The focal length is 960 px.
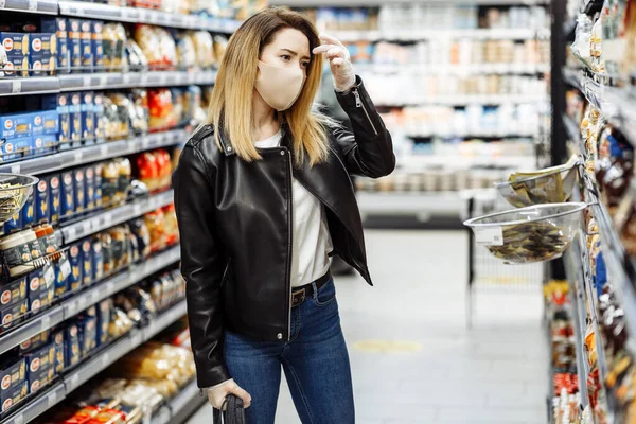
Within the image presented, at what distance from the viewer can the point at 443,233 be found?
1055cm

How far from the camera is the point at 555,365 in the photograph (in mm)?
4598

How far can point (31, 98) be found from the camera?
3.90 metres

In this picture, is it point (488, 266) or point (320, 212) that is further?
point (488, 266)

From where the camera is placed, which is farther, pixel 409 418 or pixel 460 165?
pixel 460 165

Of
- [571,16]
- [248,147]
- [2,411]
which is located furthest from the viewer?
[571,16]

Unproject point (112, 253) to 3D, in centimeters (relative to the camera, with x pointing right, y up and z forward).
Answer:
(-93, -19, 437)

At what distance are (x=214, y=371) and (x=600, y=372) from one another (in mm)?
1118

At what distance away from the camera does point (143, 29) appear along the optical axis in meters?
4.86

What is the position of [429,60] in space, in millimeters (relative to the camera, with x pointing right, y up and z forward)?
(1240, 1674, 10641)

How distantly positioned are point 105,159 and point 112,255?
0.48m

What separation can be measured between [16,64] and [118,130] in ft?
3.55

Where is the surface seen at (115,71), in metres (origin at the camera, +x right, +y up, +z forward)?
(-0.93, 0.65, 4.41)

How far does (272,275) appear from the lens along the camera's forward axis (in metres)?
2.69

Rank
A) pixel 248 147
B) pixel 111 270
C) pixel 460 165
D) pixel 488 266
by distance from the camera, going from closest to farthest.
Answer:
pixel 248 147 < pixel 111 270 < pixel 488 266 < pixel 460 165

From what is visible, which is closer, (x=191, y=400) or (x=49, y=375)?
(x=49, y=375)

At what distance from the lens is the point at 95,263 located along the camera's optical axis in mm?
4199

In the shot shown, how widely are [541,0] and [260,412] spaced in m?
7.48

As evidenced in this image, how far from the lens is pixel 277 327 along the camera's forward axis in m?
2.69

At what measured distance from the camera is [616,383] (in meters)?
1.64

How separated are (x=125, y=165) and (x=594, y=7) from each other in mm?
2212

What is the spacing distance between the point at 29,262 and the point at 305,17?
1.30 metres

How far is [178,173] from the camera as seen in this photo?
8.96ft
